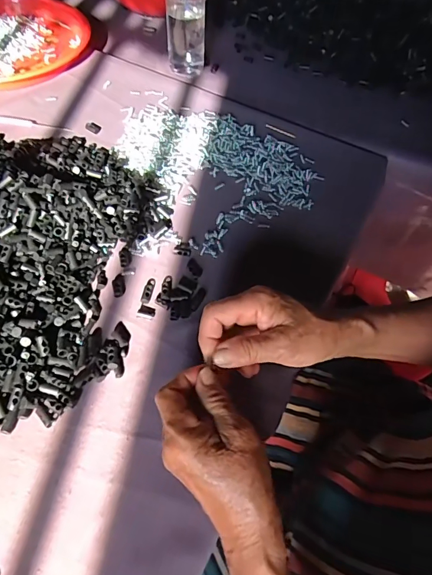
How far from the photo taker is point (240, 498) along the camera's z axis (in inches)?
10.84

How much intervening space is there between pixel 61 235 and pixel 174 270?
0.125 m

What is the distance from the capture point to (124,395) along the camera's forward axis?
37.5 cm

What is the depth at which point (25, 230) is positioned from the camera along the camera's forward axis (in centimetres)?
42.2

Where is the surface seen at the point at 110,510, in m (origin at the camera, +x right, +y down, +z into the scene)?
(-0.080, 0.168, 0.334)

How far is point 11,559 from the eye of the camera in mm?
316

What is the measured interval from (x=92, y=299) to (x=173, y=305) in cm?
8.1

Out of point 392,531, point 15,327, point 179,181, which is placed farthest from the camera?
point 179,181

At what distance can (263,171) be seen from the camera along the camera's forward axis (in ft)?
1.725

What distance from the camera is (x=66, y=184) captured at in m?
0.445

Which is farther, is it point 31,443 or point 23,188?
point 23,188

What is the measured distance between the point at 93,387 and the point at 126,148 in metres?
0.309

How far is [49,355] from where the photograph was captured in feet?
1.229

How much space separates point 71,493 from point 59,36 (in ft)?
2.224

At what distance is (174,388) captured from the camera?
315 millimetres

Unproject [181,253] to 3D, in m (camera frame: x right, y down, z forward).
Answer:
(-0.038, -0.039, 0.455)

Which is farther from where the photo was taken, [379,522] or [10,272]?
[10,272]

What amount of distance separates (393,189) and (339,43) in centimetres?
28.1

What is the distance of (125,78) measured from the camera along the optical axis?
61.5 centimetres

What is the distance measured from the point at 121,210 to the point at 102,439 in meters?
0.236

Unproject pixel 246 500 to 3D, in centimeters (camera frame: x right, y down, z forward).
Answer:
(1.9, 13.2, 27.5)

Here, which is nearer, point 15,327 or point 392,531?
point 392,531

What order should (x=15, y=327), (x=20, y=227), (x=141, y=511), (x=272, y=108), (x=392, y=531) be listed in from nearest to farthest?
(x=392, y=531) → (x=141, y=511) → (x=15, y=327) → (x=20, y=227) → (x=272, y=108)
